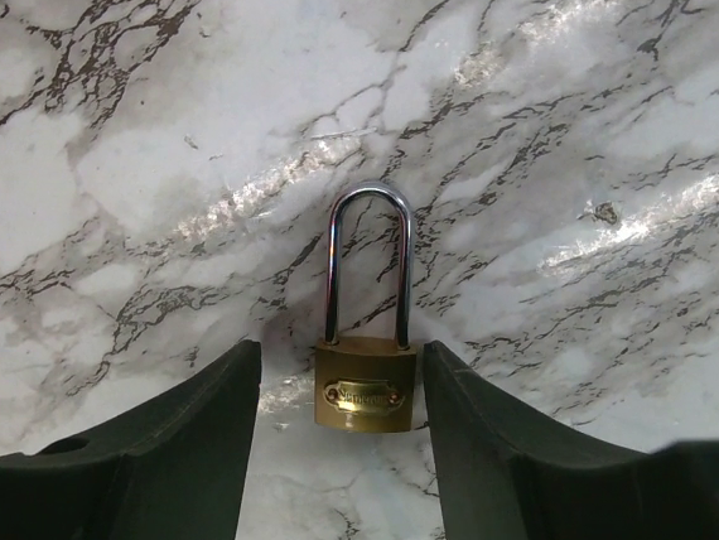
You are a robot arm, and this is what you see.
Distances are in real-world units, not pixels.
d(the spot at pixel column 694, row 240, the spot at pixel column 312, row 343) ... 114 mm
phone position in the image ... phone not visible
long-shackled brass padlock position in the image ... column 363, row 394
